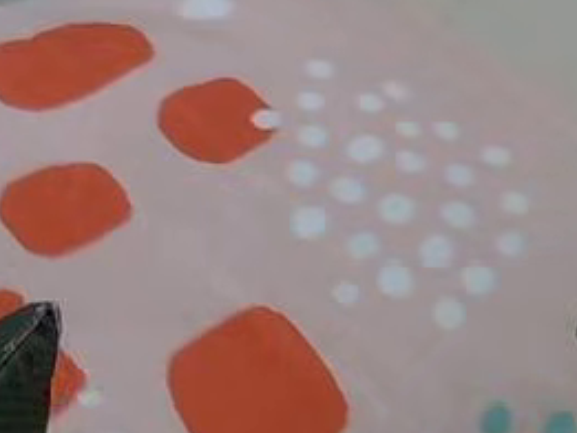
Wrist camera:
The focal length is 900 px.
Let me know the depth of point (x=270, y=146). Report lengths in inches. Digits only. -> 13.7
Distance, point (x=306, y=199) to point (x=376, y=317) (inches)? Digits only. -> 2.1
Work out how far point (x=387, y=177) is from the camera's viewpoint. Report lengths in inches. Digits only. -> 13.8
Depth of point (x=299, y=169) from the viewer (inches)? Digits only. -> 13.6
